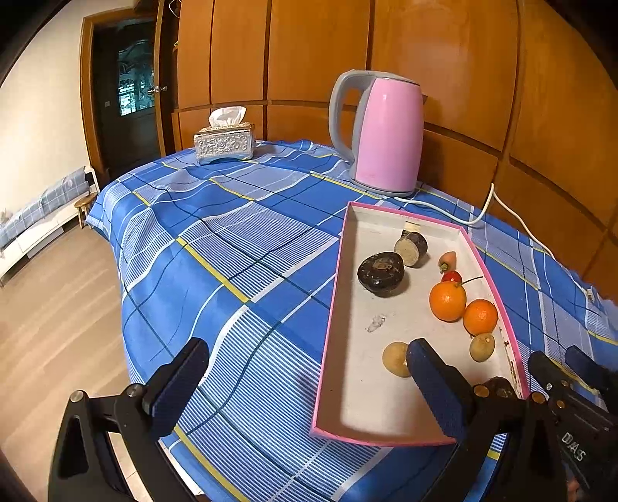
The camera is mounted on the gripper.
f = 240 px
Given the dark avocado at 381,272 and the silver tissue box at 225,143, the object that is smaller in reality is the dark avocado.
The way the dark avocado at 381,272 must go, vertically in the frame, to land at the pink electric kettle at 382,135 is up.
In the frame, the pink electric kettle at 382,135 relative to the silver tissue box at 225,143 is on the right.
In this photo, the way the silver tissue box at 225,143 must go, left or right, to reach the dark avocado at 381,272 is right.
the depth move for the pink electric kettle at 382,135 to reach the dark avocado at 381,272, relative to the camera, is closer
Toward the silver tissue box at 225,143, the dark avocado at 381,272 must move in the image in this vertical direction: up.
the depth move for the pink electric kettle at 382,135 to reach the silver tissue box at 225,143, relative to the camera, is farther
